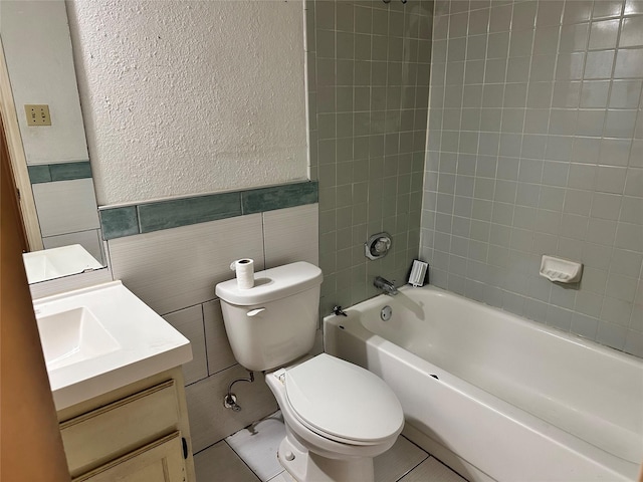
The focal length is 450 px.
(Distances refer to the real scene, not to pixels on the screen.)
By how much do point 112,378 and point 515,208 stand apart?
5.81ft

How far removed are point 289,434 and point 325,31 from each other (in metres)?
1.58

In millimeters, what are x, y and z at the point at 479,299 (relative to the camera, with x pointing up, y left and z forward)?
(-298, -801, 2273)

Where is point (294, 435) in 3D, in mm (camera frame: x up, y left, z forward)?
(-680, 93, 1569)

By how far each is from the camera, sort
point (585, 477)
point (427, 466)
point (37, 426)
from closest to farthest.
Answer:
point (37, 426) < point (585, 477) < point (427, 466)

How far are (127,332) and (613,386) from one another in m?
1.83

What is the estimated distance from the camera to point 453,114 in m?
2.20

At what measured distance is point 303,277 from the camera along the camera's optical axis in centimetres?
172

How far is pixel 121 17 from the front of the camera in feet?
4.36

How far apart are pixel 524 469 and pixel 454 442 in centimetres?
27

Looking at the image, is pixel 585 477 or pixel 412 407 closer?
pixel 585 477

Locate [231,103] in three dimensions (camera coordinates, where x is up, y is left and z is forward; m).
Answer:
(0.49, 0.32, 1.62)

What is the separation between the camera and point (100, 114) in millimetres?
1354

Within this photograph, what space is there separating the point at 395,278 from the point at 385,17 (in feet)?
4.18

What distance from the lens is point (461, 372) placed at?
2.22m

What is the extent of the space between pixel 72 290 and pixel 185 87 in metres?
0.75

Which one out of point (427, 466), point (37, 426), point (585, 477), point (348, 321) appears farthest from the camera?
point (348, 321)

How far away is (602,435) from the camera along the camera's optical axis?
1.80 metres

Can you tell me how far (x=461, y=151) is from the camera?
7.22 feet

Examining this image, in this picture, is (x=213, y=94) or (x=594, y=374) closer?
(x=213, y=94)

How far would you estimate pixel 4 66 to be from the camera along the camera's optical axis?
1.18 meters

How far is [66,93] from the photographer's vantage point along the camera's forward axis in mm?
1283

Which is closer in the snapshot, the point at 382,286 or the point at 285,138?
the point at 285,138
